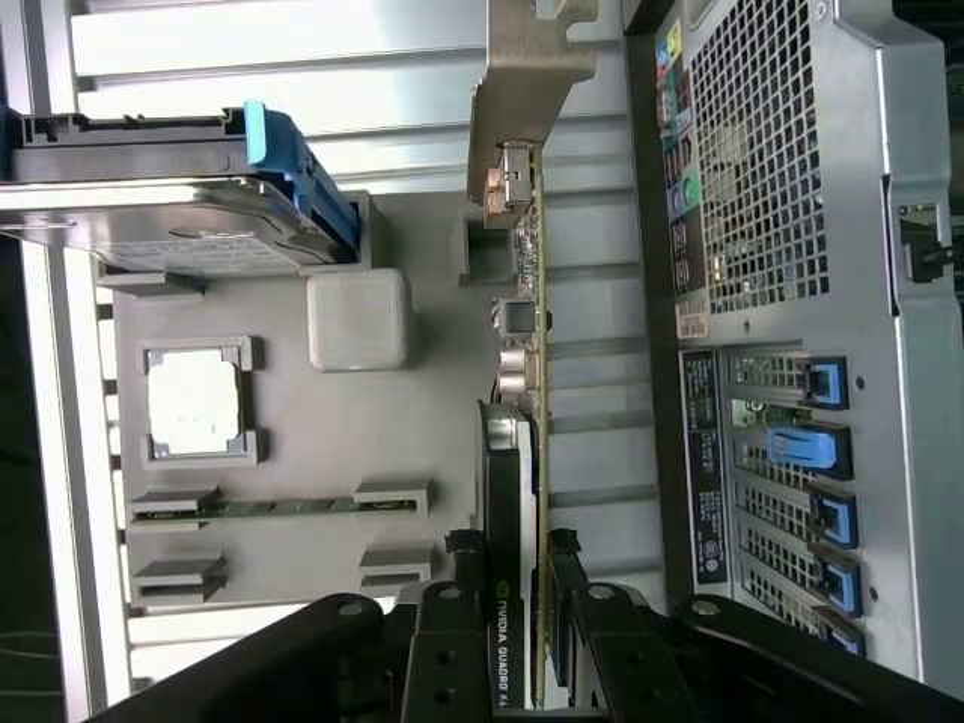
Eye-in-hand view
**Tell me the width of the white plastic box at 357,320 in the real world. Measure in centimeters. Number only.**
2.8

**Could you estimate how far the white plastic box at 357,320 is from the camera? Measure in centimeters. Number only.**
16.9

